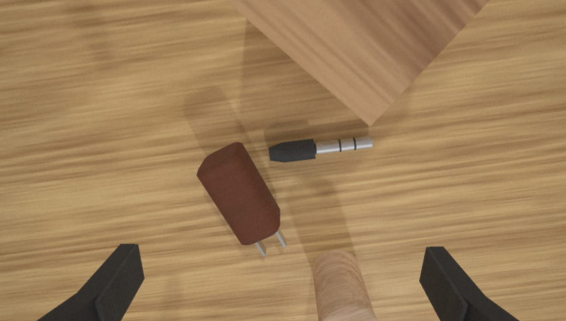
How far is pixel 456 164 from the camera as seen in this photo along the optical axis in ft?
0.59

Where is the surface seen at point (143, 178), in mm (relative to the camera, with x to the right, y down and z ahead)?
(-76, 10, 182)

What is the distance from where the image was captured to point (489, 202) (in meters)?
0.19

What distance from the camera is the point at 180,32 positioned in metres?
0.15

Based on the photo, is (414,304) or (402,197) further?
(414,304)

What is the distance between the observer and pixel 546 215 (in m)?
0.19

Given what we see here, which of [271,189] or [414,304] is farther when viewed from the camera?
[414,304]

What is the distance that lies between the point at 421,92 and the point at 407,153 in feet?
0.11

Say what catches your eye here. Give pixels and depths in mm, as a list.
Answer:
- plug (309, 148): 166 mm
- cylinder (341, 292): 167 mm

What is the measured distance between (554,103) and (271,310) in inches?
7.86

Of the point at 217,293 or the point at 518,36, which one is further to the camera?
the point at 217,293

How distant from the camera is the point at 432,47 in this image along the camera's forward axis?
102 millimetres

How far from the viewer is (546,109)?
6.65 inches

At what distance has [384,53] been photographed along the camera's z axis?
102 mm

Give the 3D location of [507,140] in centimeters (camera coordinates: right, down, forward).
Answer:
(11.9, -1.1, 17.5)

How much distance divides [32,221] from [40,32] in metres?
0.11

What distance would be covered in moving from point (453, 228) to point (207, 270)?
15.0 cm

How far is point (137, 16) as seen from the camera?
0.501 ft
